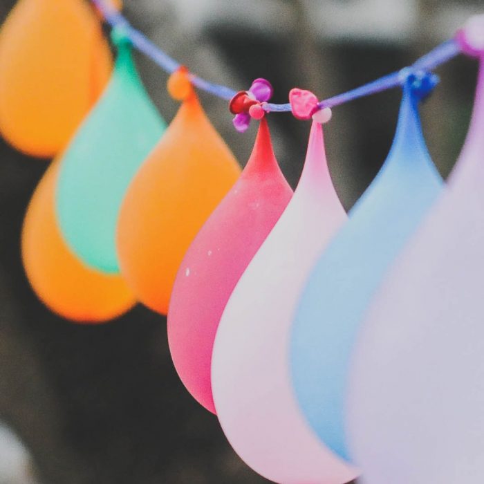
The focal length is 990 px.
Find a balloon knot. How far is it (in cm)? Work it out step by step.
Position in the image: (250, 104)
Edges: (234, 126), (267, 80)
Size in pixels = √((267 - 234)² + (126 - 80)²) = 57 px
True size ≈ 2.2 cm
Distance = focal length × true size / size in pixels = 990 × 2.2 / 57 = 38.2 cm
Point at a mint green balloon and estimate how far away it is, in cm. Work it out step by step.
Position in the image: (106, 163)
Edges: (81, 258), (131, 45)
Size in pixels = √((131 - 81)² + (258 - 45)²) = 219 px
True size ≈ 10.6 cm
Distance = focal length × true size / size in pixels = 990 × 10.6 / 219 = 47.9 cm
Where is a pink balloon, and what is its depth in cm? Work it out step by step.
Position in the image: (222, 265)
Edges: (180, 377), (265, 122)
Size in pixels = √((265 - 180)² + (377 - 122)²) = 269 px
True size ≈ 10.5 cm
Distance = focal length × true size / size in pixels = 990 × 10.5 / 269 = 38.6 cm
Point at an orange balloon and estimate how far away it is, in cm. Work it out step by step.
Position in the image: (171, 202)
Edges: (138, 298), (205, 113)
Size in pixels = √((205 - 138)² + (298 - 113)²) = 197 px
True size ≈ 8.4 cm
Distance = focal length × true size / size in pixels = 990 × 8.4 / 197 = 42.2 cm
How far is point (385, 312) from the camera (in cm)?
30.3
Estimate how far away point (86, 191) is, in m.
0.476
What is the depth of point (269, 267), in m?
0.356
